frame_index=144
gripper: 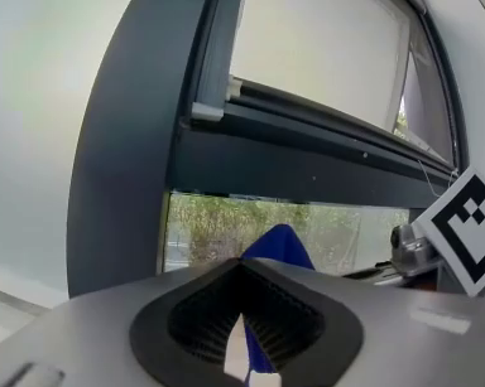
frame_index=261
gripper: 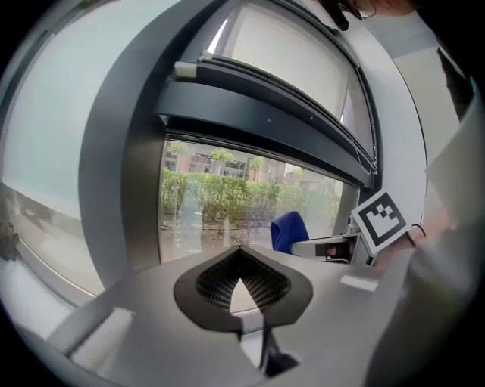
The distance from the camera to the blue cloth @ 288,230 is 19.3 centimeters.
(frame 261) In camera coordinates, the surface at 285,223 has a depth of 19.7 centimeters.
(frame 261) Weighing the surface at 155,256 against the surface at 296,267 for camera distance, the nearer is the surface at 296,267.
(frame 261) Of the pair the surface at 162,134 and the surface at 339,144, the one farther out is the surface at 339,144.
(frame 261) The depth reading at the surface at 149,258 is 16.9 centimeters.
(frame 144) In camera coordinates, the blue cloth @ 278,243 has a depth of 16.0 centimeters.
